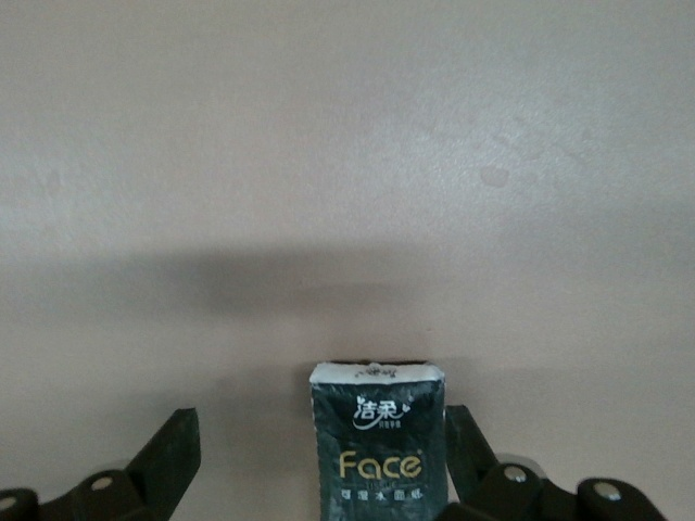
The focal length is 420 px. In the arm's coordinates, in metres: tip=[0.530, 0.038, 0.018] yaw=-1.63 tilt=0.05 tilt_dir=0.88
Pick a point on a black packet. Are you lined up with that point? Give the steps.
Black packet: pixel (377, 445)
Spot straight below the gripper: (322, 415)
Gap right in the picture ≈ 0.022 m
Gap up in the picture ≈ -0.011 m
Picture right, in the arm's axes = (cos(yaw), sin(yaw)) = (cos(-1.63), sin(-1.63)) = (-0.059, -0.998)
Picture up, in the arm's axes = (-sin(yaw), cos(yaw)) = (0.998, -0.059)
Move = gap right × picture right + gap up × picture up = 0.022 × (-0.059, -0.998) + (-0.011) × (0.998, -0.059) = (-0.012, -0.021) m
New position = tip + move = (0.530, 0.038) + (-0.012, -0.021) = (0.518, 0.017) m
Distance to move = √((-0.012)² + (-0.021)²) = 0.024 m
Lined up (within 0.02 m)? 0.024 ≥ 0.02, so no
